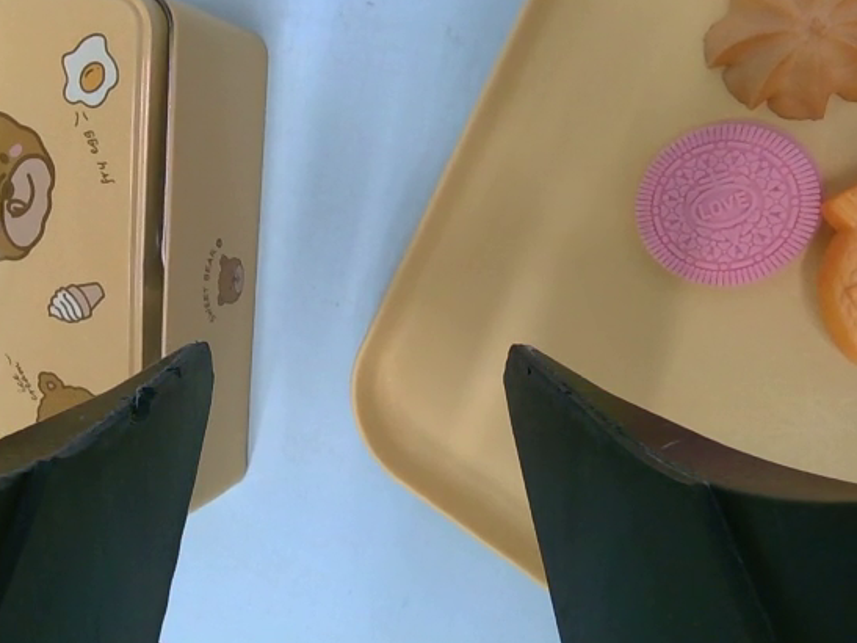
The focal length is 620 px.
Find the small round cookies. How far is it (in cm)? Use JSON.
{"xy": [727, 203], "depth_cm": 16.5}
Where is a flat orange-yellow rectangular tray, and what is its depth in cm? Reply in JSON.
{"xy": [513, 268], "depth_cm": 19.9}
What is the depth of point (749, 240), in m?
0.163
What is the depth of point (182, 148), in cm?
19.5
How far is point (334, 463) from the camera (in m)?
0.240
